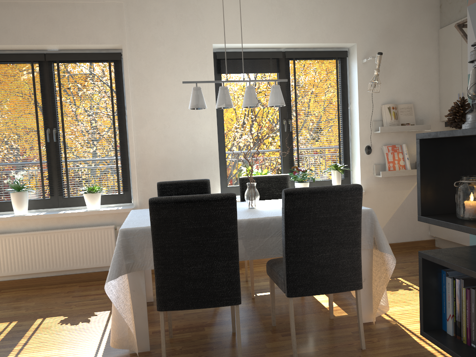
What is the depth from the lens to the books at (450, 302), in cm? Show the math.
Opposite edges: (454, 270), (443, 330)
Actual size parallel to the image plane ≈ 20.8 cm
Apparent size = sqrt((454 - 443)^2 + (330 - 270)^2) = 61 px
Focal length ≈ 410 px
Depth = focal length * actual size / apparent size = 410 * 20.8 / 61 = 139.8 cm
